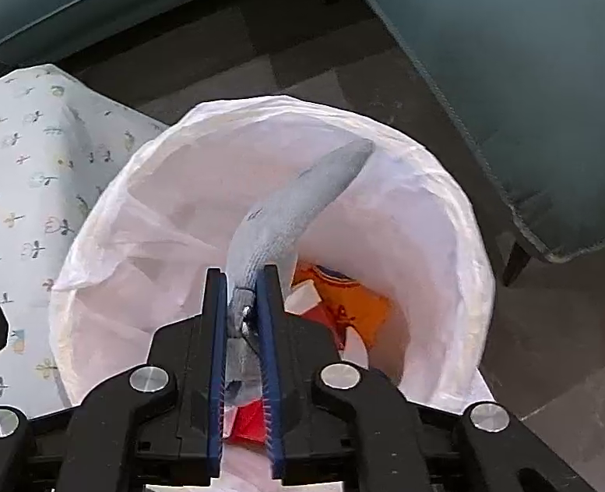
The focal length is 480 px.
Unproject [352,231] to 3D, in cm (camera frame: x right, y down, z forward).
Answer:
(4.1, -1.2, 39.9)

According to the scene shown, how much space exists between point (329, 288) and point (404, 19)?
32.8 cm

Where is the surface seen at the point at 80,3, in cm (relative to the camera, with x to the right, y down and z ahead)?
(-39.9, -43.3, 72.9)

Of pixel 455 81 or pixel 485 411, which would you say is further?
pixel 455 81

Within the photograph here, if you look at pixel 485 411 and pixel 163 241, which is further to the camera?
pixel 163 241

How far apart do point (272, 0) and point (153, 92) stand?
1.225ft

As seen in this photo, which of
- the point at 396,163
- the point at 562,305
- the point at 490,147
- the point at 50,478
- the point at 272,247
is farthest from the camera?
the point at 562,305

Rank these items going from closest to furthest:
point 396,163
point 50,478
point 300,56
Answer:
point 50,478 < point 396,163 < point 300,56

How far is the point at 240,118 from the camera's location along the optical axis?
313mm

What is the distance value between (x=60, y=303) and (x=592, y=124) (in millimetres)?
449

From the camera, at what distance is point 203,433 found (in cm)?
7.4

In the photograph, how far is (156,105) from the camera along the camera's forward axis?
38.55 inches

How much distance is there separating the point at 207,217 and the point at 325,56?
0.715m

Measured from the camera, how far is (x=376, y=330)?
0.429 m

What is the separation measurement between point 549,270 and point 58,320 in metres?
0.696

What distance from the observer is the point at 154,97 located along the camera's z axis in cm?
99.0

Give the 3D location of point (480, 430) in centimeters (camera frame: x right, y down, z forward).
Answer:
(2.9, 3.1, 7.2)

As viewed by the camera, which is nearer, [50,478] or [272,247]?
[50,478]

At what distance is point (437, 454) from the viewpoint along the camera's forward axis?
0.073m

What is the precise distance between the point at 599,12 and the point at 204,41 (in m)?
0.883

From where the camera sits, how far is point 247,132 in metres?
0.323

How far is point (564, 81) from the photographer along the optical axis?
1.272 ft

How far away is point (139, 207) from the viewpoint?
310 mm
